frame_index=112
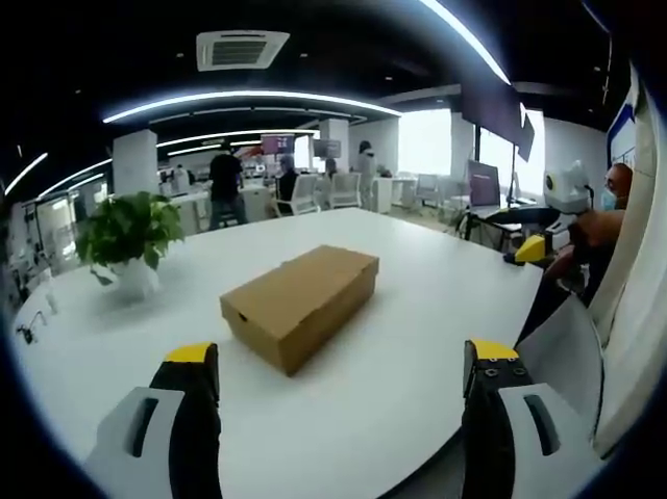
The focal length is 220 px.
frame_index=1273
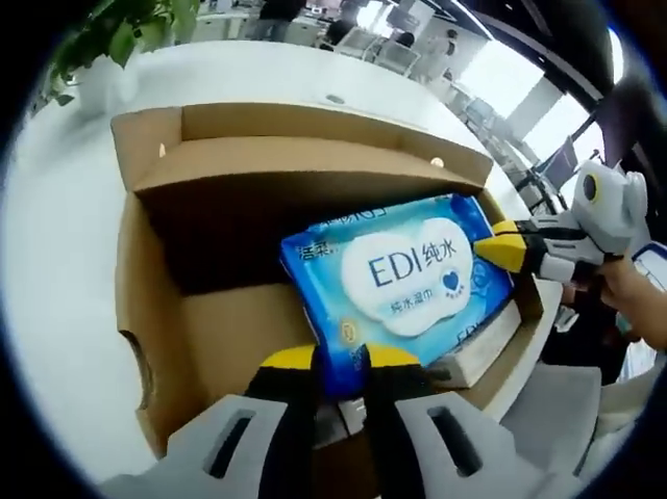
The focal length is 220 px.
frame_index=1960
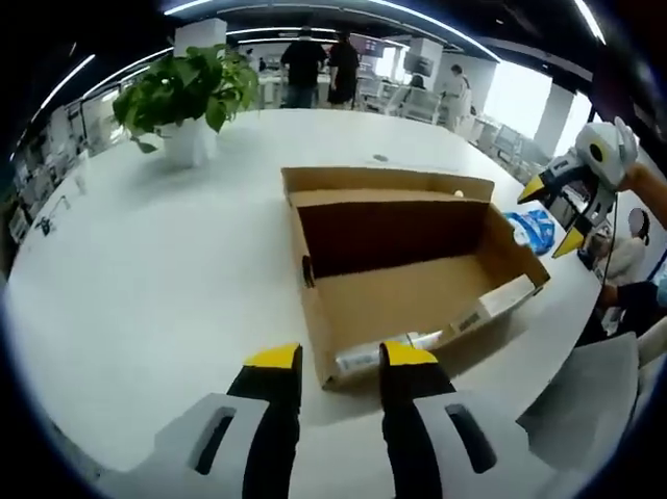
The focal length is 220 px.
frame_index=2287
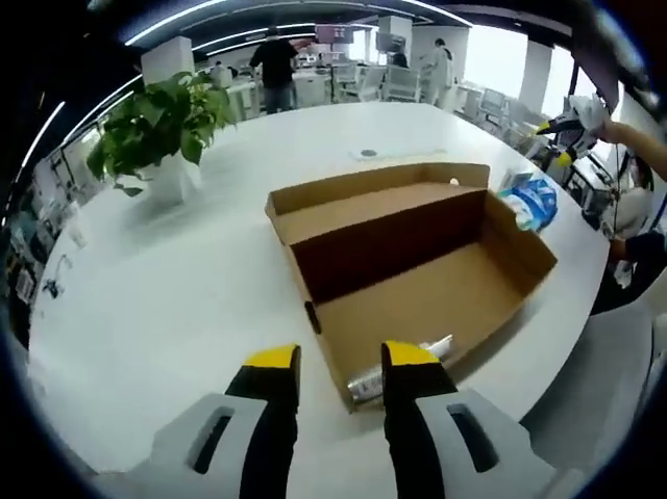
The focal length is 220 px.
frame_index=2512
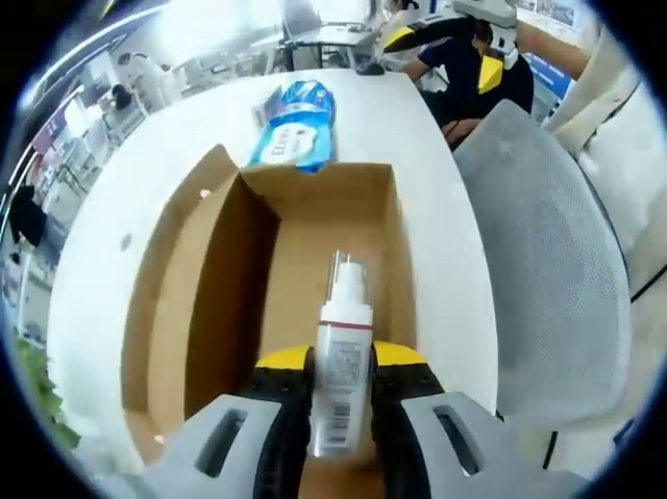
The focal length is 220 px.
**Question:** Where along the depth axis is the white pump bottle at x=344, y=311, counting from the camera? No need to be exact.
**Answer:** Looks like 106 mm.

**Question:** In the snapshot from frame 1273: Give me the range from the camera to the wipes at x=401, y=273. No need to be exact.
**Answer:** Somewhere near 136 mm.

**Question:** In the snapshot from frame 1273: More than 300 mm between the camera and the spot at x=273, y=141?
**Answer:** No.

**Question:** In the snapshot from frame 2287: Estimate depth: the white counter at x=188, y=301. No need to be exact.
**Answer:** Close to 255 mm.

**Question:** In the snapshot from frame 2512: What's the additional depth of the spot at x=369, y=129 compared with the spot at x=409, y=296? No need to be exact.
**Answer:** 232 mm.

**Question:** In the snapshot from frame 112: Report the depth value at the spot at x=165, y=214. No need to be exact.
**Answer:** 485 mm or so.

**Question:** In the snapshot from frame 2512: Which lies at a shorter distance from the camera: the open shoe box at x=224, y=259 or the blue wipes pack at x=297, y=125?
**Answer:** The nearer one is the open shoe box.

